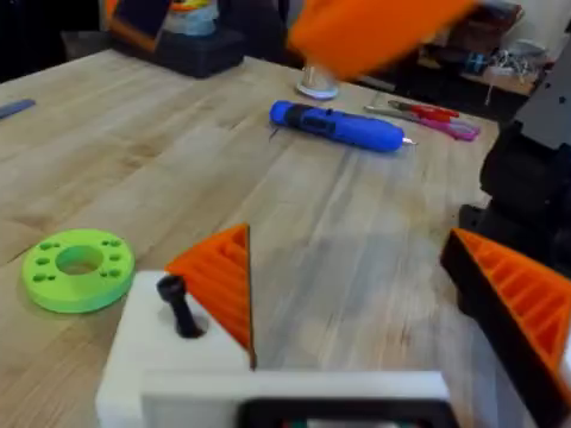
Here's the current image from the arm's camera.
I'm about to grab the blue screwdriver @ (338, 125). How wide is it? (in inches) About 2 inches.
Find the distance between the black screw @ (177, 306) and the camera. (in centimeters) It's roughly 15 centimeters from the lens.
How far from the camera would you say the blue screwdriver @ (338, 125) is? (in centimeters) About 65 centimeters from the camera.
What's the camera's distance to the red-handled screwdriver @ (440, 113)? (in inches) It's about 32 inches away.
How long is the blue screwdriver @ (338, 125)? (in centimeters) close to 21 centimeters
